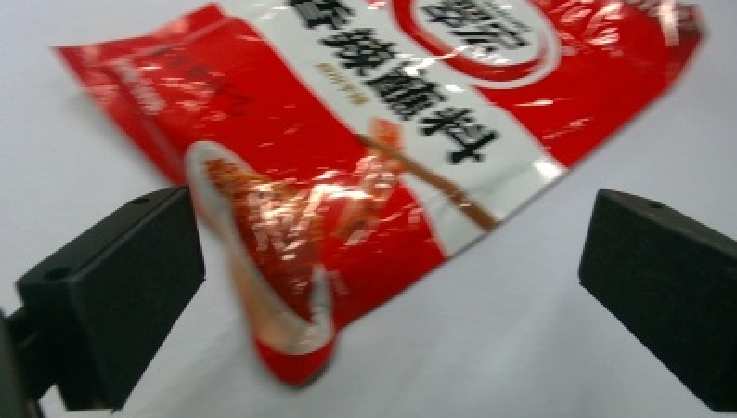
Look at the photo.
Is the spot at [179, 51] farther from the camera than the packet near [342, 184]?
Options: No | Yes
Yes
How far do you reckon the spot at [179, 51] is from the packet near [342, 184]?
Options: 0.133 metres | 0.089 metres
0.089 metres
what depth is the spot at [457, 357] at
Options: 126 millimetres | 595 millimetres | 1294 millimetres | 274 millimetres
126 millimetres
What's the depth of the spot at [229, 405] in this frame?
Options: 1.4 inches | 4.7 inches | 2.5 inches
4.7 inches
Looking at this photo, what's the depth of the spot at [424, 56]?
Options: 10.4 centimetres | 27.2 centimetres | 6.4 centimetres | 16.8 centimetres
16.8 centimetres
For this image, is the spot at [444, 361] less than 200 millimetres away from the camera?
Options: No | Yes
Yes
